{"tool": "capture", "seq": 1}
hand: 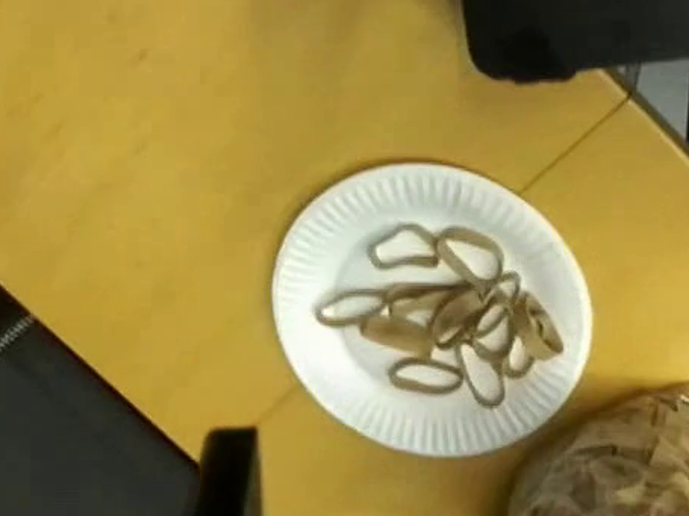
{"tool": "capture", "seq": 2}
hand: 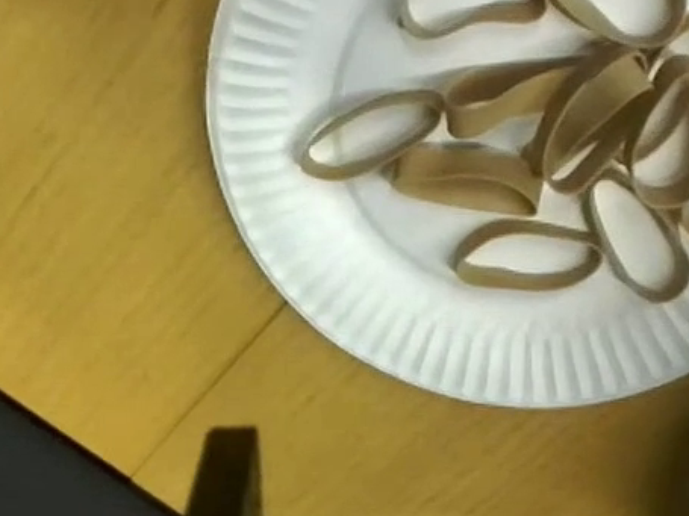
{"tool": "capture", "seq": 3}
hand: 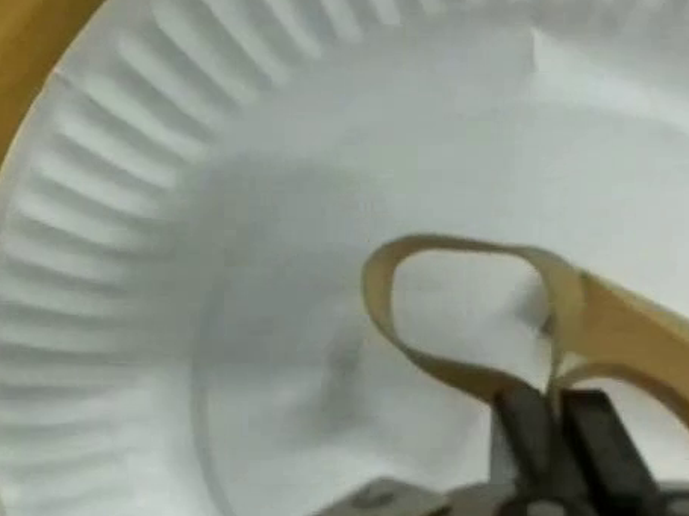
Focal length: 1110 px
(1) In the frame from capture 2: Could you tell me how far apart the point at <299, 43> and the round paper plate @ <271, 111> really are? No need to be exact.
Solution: 3 cm.
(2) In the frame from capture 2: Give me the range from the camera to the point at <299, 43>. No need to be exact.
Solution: 40 cm.
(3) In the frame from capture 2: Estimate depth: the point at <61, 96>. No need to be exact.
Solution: 44 cm.
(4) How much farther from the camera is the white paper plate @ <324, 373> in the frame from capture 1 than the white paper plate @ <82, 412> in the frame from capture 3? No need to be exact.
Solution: 60 cm.
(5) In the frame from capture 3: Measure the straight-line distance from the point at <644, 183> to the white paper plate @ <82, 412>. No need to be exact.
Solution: 12 cm.
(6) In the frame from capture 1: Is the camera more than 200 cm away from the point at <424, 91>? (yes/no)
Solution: No.
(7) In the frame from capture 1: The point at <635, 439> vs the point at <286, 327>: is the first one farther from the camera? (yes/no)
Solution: No.
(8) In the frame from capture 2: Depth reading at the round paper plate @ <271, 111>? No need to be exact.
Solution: 42 cm.
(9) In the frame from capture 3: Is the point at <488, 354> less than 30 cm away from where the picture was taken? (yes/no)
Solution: Yes.
